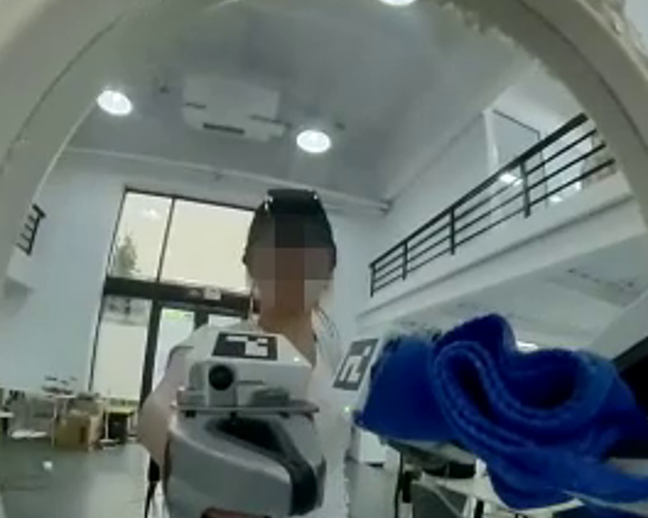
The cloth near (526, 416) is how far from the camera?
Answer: The cloth near (526, 416) sits about 3 in away.
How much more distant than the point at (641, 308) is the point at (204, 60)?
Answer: 188 in more distance.
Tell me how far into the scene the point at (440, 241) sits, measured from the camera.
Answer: I'd say 193 in.
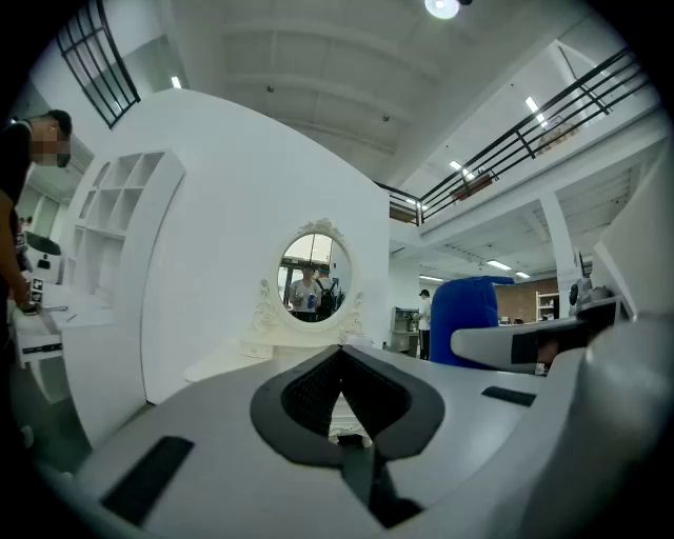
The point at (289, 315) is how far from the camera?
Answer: The point at (289, 315) sits about 33 in away.
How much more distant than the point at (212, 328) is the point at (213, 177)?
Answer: 5 in more distance.
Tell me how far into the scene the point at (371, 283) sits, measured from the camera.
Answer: I'd say 40 in.
